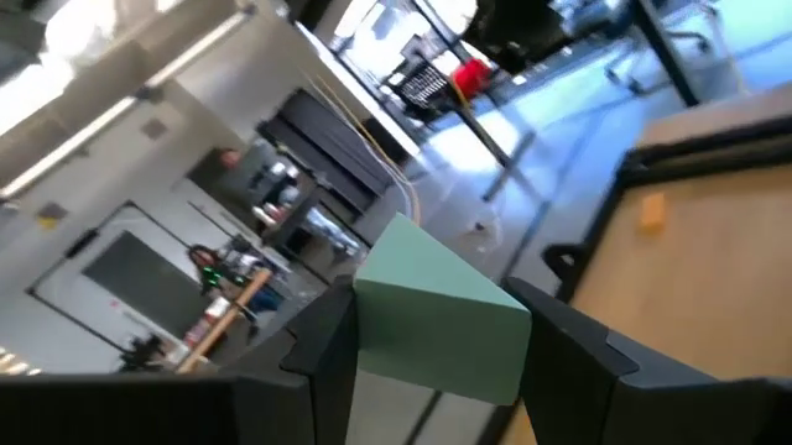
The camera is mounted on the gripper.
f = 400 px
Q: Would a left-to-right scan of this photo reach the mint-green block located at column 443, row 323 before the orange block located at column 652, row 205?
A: Yes.
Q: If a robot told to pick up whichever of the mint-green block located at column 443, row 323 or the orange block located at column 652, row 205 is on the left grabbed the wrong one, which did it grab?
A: The orange block.
